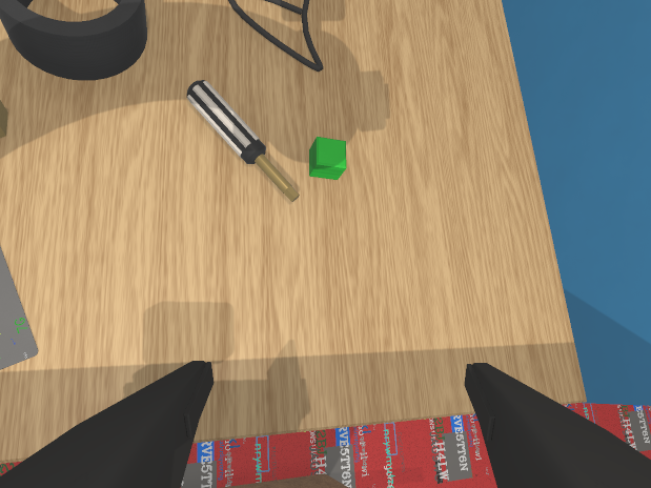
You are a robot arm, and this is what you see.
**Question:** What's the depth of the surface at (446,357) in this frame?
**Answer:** 0.370 metres.

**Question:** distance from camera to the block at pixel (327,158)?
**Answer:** 0.361 metres.

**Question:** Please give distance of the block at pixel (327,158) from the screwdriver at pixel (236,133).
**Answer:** 0.074 metres.

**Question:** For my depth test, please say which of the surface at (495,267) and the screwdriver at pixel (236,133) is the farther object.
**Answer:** The surface at (495,267).

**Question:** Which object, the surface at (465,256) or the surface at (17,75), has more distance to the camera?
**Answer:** The surface at (465,256).

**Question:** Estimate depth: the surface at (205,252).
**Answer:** 0.335 metres.

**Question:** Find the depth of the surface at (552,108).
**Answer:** 0.554 metres.

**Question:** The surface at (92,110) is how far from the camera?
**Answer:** 0.341 metres.

